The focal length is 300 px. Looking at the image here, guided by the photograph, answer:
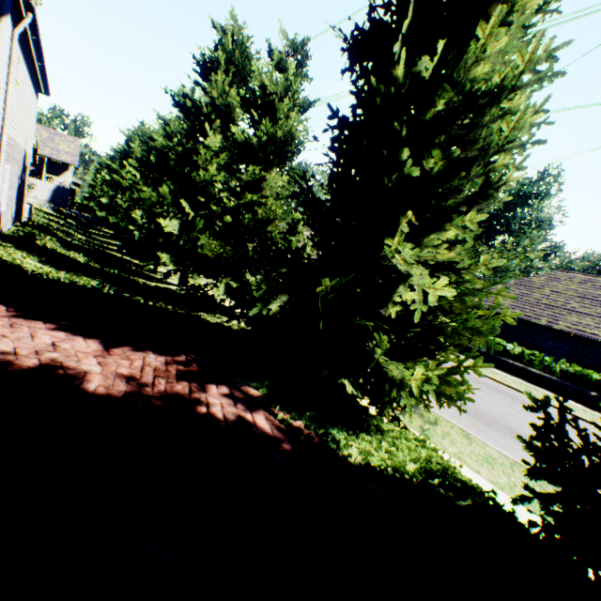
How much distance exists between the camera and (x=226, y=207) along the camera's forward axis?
9969 mm

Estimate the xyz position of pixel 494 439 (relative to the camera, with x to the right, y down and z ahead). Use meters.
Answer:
(5.80, 4.17, 8.99)

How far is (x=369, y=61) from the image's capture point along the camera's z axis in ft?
19.0

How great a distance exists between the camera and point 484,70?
4.31m

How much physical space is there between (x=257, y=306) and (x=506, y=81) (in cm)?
490

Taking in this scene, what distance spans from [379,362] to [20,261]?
1046 cm

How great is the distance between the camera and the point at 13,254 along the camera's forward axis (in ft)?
30.1

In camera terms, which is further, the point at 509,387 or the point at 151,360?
the point at 509,387

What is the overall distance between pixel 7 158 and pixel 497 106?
14.0 meters

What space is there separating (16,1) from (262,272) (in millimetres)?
9711

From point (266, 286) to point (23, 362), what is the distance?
309cm

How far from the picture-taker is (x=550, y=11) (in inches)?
194

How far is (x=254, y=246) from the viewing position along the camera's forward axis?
5945mm

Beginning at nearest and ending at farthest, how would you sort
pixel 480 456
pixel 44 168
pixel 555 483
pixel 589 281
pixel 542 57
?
pixel 555 483 → pixel 542 57 → pixel 480 456 → pixel 589 281 → pixel 44 168

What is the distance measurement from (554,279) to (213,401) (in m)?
28.0

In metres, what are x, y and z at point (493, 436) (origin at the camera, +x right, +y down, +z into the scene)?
(5.93, 4.17, 9.23)

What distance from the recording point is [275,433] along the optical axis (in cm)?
388

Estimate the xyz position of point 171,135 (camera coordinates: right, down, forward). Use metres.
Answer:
(-7.45, -9.51, 17.34)

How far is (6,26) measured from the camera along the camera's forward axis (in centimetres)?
792

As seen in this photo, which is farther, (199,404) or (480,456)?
(480,456)

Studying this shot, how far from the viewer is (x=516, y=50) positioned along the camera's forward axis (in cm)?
400

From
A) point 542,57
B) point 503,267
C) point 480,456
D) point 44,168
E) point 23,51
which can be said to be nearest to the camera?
point 542,57

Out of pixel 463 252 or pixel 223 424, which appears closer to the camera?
pixel 223 424
